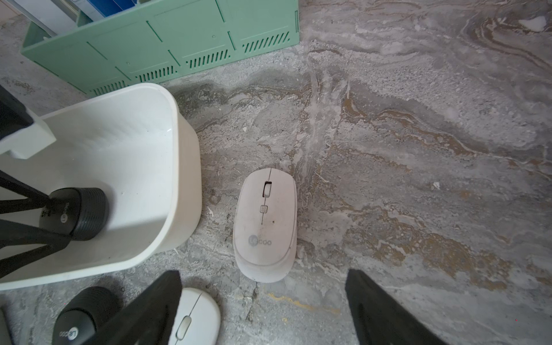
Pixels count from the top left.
1. Camera-to-white mouse at (265, 220) range, in inches? A rough figure will do. Tell me briefly.
7 in.
2. Can the hand, opened 5 in, get around the white mouse at (265, 220)? Return a boolean.
true
